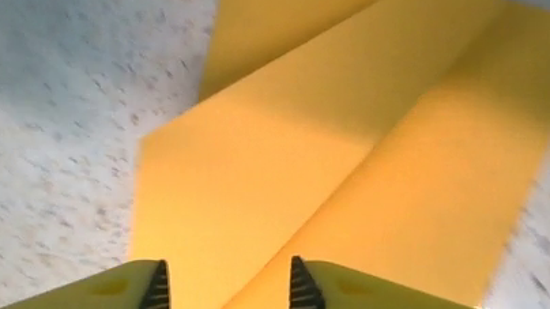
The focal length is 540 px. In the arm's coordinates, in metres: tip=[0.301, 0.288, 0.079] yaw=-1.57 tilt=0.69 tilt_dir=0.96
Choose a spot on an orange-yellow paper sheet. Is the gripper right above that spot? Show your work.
Orange-yellow paper sheet: pixel (370, 129)
Going straight down, the gripper lands at: (363, 194)
Offset right in the image ≈ 0.009 m
Offset up in the image ≈ 0.021 m
Image right, in the arm's axes = (cos(yaw), sin(yaw)) = (cos(-1.57), sin(-1.57)) = (0.001, -1.000)
Image up, in the arm's axes = (-sin(yaw), cos(yaw)) = (1.000, 0.001)
Move = offset right × image right + offset up × image up = 0.009 × (0.001, -1.000) + 0.021 × (1.000, 0.001) = (0.021, -0.009) m
Goal = tip + move = (0.301, 0.288) + (0.021, -0.009) = (0.322, 0.279) m
Distance to move = √(0.021² + (-0.009)²) = 0.023 m
Lined up (within 0.02 m)? 0.023 ≥ 0.02, so no
